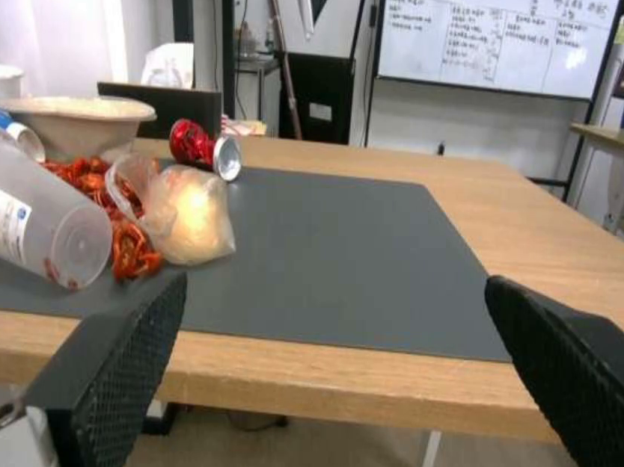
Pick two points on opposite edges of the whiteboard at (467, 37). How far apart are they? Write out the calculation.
Actual span: about 147.6 cm
Edge pixels: (382, 31), (605, 48)
Span in the image = sqrt((605 - 382)^2 + (48 - 31)^2) = 224 px
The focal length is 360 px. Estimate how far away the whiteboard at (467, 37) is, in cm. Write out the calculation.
Distance = focal length * actual span / span in the image = 360 * 147.6 / 224 = 237.2 cm
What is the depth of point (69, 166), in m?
0.448
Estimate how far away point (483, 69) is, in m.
2.424
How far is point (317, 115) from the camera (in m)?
2.748
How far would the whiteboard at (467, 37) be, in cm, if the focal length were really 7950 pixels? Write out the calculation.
Distance = focal length * actual span / span in the image = 7950 * 147.6 / 224 = 5238.5 cm
